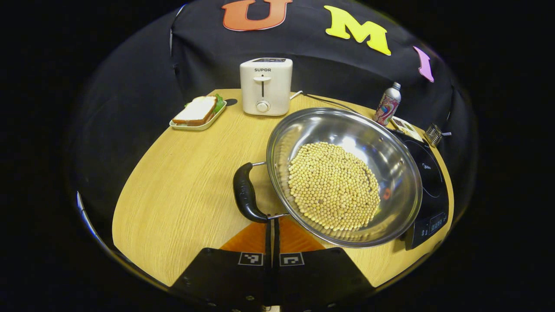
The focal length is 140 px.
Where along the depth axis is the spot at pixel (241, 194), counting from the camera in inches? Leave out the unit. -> 5.1
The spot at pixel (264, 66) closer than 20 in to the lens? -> yes
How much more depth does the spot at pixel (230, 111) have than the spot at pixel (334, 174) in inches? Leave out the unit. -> 5.1
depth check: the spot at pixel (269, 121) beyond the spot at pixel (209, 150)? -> yes
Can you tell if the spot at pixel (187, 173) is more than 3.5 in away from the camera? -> yes
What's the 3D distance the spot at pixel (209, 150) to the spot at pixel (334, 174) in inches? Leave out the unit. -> 9.3
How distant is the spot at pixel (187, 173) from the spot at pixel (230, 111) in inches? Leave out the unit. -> 9.0
